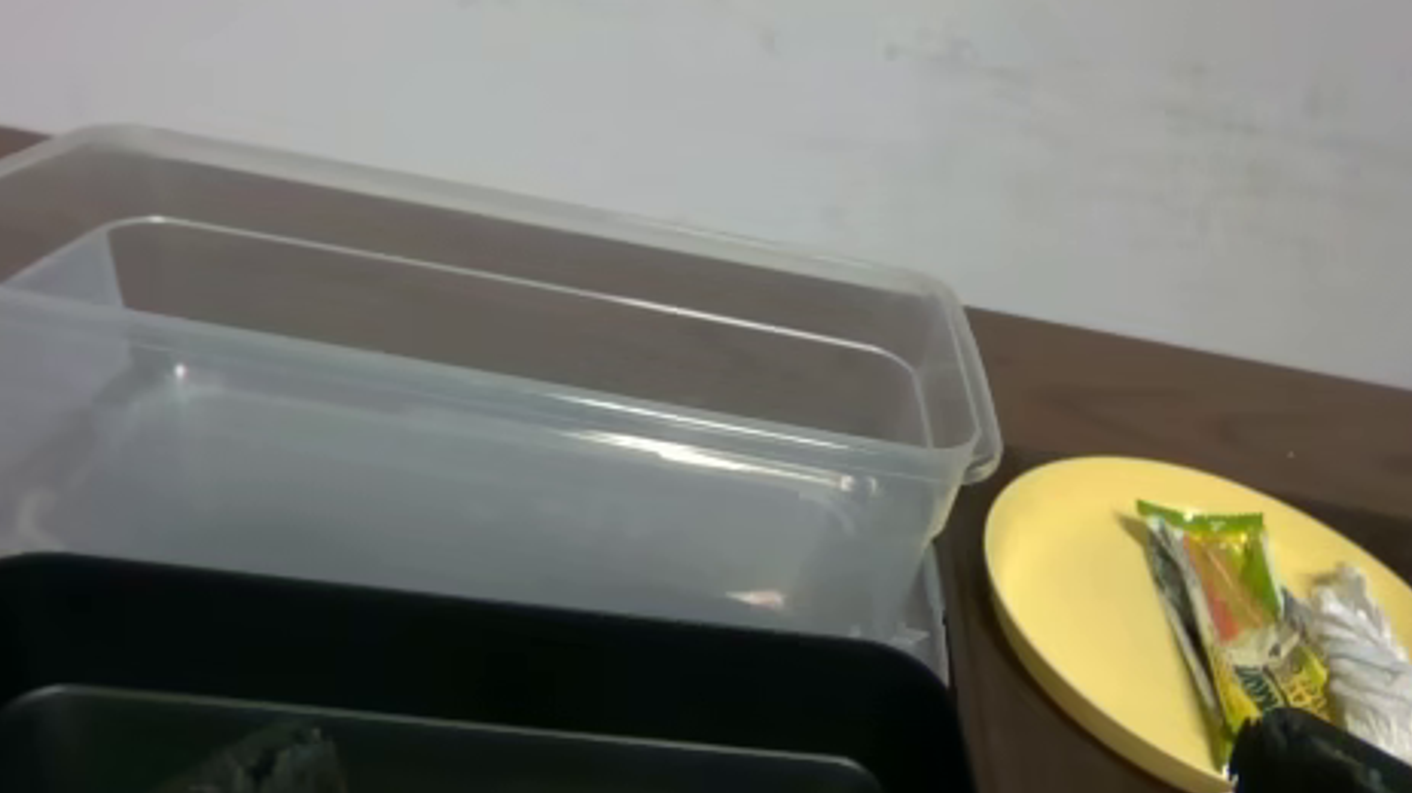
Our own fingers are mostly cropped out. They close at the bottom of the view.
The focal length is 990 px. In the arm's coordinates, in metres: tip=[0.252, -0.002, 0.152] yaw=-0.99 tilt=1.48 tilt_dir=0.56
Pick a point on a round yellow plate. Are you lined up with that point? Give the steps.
Round yellow plate: at (1075, 599)
Spot straight below the gripper: below the image
Gap right in the image ≈ 0.147 m
Gap up in the image ≈ 0.224 m
Image right, in the arm's axes = (cos(yaw), sin(yaw)) = (cos(-0.99), sin(-0.99)) = (0.549, -0.836)
Image up, in the arm's axes = (-sin(yaw), cos(yaw)) = (0.836, 0.549)
Move = gap right * image right + gap up * image up = 0.147 * (0.549, -0.836) + 0.224 * (0.836, 0.549) = (0.268, 0.000) m
Target = tip + move = (0.252, -0.002) + (0.268, 0.000) = (0.520, -0.002) m
Distance to move = sqrt(0.268^2 + 0.000^2) = 0.268 m
Lined up (within 0.02 m)? 0.268 >= 0.02, so no
